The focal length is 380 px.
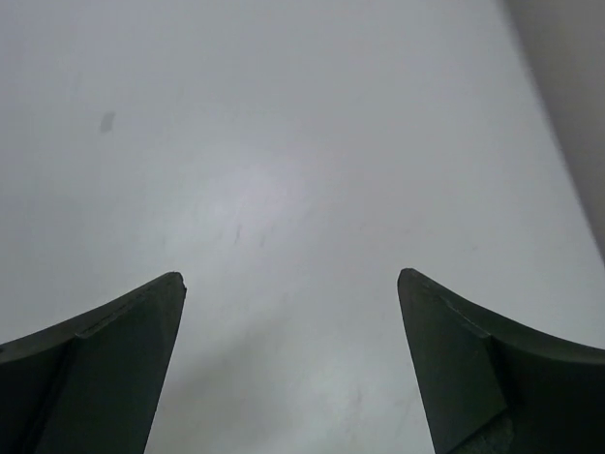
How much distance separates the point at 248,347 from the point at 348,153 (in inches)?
6.34

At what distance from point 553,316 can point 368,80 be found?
290 mm

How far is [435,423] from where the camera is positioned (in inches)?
4.33

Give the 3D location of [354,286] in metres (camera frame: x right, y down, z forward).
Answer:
(0.039, 0.044, 0.288)

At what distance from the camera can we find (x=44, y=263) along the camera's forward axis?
21.3cm

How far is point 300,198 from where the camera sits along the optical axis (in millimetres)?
278

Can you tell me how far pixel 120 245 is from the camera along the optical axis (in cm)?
22.9

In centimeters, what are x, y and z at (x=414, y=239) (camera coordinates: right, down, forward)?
(9.2, 1.0, 31.4)

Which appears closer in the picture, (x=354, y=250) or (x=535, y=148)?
(x=354, y=250)

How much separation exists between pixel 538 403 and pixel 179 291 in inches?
4.75

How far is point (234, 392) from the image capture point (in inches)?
9.69

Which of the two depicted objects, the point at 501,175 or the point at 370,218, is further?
the point at 501,175

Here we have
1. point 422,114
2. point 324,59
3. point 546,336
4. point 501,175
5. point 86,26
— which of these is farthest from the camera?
point 501,175

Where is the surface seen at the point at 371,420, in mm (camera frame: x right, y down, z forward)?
(51, 144, 282)

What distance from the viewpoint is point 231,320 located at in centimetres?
25.0

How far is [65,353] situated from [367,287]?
0.780ft

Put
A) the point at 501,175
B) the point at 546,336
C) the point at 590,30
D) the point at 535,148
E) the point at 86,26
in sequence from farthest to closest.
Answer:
the point at 590,30 → the point at 535,148 → the point at 501,175 → the point at 86,26 → the point at 546,336

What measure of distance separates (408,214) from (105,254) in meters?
0.223

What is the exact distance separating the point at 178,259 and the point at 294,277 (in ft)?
0.261

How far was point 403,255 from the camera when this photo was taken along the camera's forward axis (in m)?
0.308

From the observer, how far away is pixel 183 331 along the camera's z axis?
23.8cm

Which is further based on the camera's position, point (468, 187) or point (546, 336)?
point (468, 187)

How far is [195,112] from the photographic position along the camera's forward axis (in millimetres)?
255
